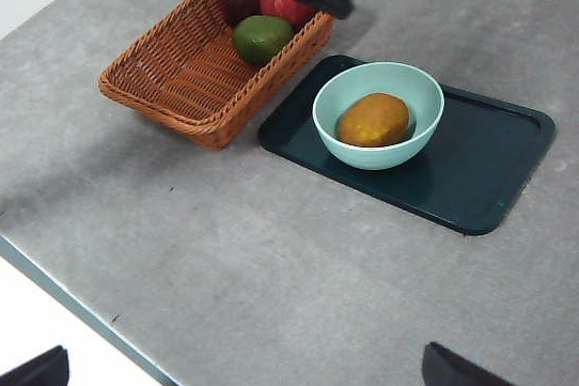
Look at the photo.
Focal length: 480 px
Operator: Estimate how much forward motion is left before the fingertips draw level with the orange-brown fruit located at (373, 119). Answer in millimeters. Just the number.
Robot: 365
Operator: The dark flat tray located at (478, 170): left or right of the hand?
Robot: right
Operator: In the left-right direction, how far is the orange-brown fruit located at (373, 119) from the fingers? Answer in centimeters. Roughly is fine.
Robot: 12 to the right
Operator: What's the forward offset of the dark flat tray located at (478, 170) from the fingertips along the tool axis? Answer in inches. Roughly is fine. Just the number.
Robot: 14
